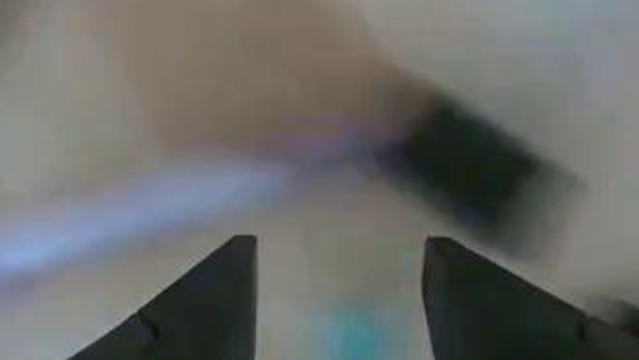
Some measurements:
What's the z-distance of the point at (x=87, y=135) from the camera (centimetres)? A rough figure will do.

13

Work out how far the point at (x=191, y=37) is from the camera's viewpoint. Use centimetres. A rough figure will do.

12

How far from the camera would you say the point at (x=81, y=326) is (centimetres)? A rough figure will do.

14

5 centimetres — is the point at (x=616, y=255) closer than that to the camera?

no

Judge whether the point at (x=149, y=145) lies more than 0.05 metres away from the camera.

yes

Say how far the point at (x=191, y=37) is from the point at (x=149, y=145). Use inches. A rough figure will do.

1

